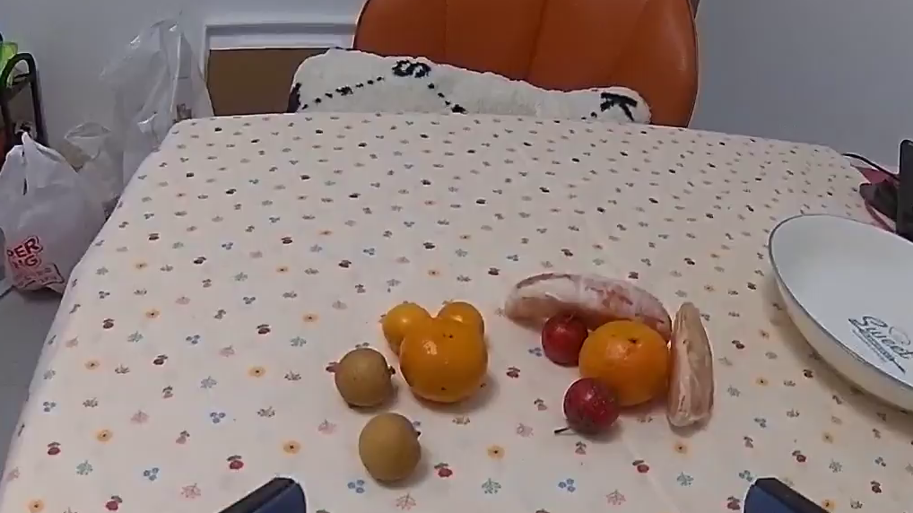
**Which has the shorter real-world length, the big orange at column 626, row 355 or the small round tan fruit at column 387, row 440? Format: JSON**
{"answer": "small round tan fruit"}

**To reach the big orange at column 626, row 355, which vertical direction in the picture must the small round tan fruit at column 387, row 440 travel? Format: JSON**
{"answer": "up"}

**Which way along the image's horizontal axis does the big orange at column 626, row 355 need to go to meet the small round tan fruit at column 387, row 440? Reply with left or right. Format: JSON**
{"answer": "left"}

